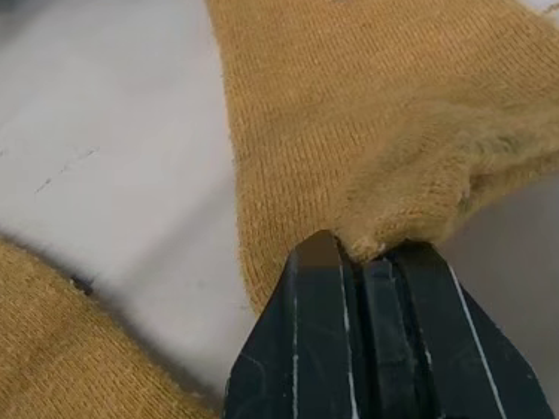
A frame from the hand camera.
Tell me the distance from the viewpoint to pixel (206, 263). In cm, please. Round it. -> about 13 centimeters
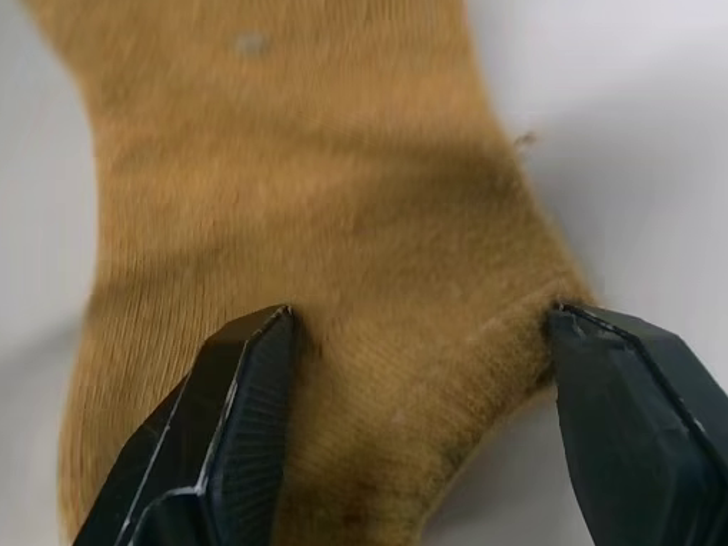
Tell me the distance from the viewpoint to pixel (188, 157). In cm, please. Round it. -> about 11 centimeters
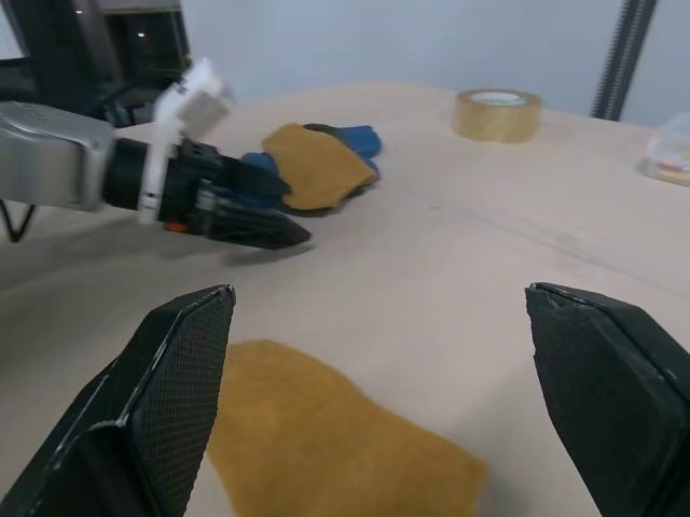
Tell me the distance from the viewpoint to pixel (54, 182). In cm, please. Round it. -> about 26 centimeters
